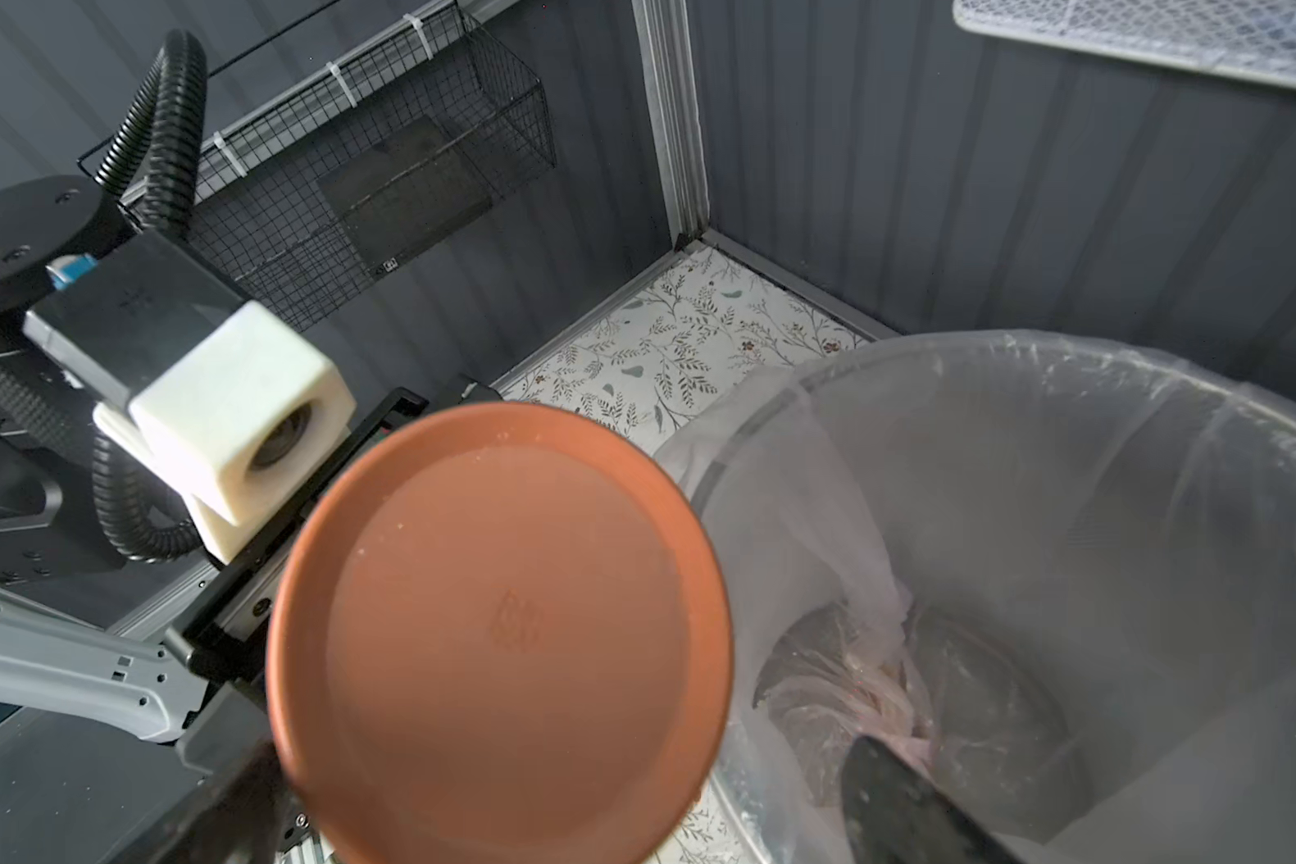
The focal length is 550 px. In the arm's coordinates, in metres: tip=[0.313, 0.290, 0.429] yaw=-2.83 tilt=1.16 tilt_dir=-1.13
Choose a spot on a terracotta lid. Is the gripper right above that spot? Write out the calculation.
Terracotta lid: at (500, 638)
Spot straight below the gripper: (575, 769)
Gap right in the image ≈ -0.008 m
Gap up in the image ≈ 0.016 m
Image right, in the arm's axes = (cos(yaw), sin(yaw)) = (cos(-2.83), sin(-2.83)) = (-0.952, -0.307)
Image up, in the arm's axes = (-sin(yaw), cos(yaw)) = (0.307, -0.952)
Move = gap right × image right + gap up × image up = -0.008 × (-0.952, -0.307) + 0.016 × (0.307, -0.952) = (0.013, -0.013) m
Target = tip + move = (0.313, 0.290) + (0.013, -0.013) = (0.326, 0.277) m
Length of the move = √(0.013² + (-0.013)²) = 0.018 m
Lined up (within 0.02 m)? 0.018 < 0.02, so yes
